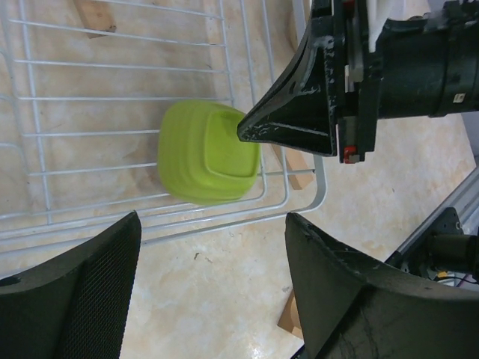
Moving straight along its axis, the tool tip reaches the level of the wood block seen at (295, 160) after 196 millimetres.
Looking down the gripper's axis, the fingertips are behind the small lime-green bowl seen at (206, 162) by 104 millimetres.
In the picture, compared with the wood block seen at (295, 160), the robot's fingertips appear lower.
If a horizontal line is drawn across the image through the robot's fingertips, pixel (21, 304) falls below it.
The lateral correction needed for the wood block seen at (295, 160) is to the right.
